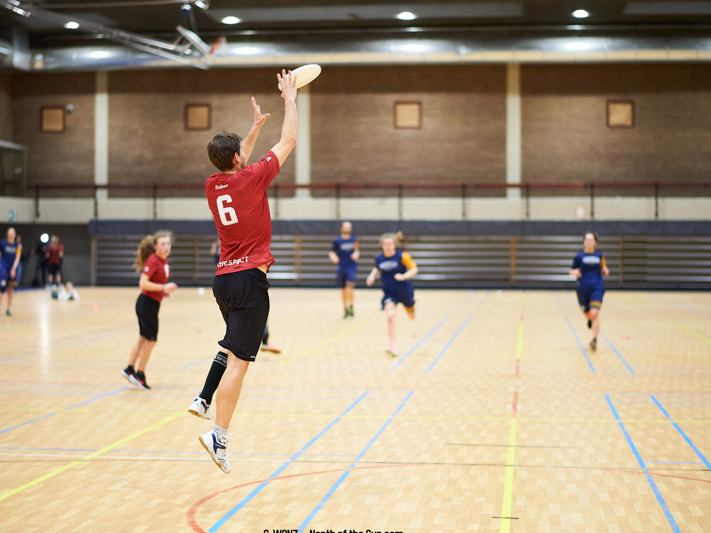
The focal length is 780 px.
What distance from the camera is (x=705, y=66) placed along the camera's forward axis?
29154 mm

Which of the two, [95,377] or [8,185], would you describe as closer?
[95,377]

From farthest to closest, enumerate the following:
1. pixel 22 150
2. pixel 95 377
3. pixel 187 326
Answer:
pixel 22 150 → pixel 187 326 → pixel 95 377

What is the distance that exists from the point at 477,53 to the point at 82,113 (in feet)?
51.8

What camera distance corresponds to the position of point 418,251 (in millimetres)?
30148

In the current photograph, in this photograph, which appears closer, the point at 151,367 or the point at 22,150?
the point at 151,367

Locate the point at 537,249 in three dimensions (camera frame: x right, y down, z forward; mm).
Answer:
(6934, -639, 29886)

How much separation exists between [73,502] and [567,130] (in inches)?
1070

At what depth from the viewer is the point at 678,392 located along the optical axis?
950 cm

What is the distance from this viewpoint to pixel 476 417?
8.01 meters

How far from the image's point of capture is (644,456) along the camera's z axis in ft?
21.1

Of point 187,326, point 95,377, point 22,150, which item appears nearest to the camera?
point 95,377

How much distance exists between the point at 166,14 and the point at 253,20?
3.00 m

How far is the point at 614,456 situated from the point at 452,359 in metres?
5.79

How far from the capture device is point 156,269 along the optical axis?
30.3 ft

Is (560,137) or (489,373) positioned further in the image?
(560,137)

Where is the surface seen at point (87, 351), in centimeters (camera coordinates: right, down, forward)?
(-448, 142, 1283)

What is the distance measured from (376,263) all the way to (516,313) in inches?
326

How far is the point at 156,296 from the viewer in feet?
30.5

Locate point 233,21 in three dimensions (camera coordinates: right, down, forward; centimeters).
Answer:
(-432, -869, 2729)

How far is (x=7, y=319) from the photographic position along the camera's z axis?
1796 cm

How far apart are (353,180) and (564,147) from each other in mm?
8056

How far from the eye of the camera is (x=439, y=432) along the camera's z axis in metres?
7.30
